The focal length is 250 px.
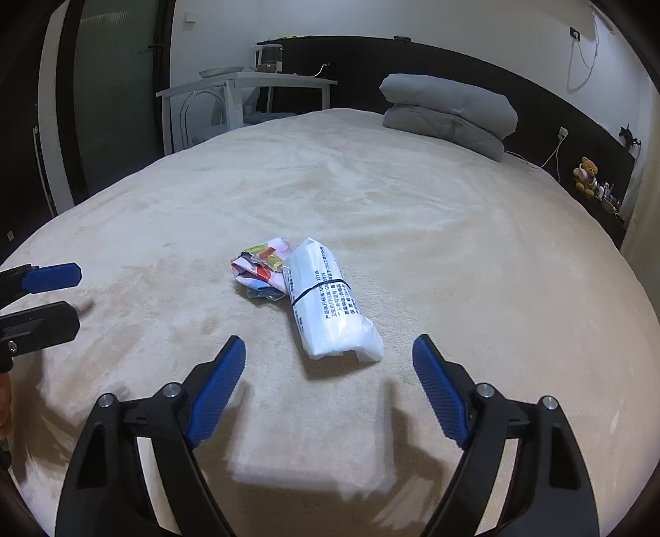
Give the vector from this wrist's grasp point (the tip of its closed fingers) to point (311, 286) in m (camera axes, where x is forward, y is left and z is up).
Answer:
(0.017, 0.010, 0.030)

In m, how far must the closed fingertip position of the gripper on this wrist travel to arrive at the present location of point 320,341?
0.005

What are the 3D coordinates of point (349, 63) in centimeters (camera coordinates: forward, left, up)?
(125.5, -15.3, 140.5)

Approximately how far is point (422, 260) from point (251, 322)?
0.158m

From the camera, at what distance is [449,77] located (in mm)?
1068

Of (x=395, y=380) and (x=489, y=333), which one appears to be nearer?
(x=395, y=380)

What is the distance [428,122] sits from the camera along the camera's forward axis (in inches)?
37.67

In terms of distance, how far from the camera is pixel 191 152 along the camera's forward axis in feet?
1.692

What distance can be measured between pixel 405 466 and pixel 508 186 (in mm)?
704

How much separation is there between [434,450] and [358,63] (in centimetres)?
187.3

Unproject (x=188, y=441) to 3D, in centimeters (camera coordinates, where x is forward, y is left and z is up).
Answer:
(5.4, 4.0, -4.9)

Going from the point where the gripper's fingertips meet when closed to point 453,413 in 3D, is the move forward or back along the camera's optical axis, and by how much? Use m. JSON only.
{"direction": "back", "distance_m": 0.061}

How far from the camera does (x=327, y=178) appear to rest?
0.374 m

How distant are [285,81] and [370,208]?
1.136 meters

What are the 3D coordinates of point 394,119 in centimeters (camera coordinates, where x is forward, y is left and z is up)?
(103.3, -33.1, 75.0)

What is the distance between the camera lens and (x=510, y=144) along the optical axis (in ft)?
3.704

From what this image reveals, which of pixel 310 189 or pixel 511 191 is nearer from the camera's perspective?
pixel 310 189

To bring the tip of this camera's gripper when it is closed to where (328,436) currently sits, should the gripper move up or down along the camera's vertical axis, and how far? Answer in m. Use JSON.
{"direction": "down", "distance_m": 0.051}

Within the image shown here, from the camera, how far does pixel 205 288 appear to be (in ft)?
0.615

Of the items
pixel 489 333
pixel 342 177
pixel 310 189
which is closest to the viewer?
pixel 489 333

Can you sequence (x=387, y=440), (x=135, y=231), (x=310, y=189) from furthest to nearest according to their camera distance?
(x=310, y=189) > (x=135, y=231) > (x=387, y=440)

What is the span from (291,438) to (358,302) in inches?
4.18

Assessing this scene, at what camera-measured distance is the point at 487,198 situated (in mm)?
395

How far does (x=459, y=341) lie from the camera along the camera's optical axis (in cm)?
16.0

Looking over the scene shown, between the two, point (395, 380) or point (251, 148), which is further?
point (251, 148)

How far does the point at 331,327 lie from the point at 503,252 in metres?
0.251

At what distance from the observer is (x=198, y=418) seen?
0.063 m
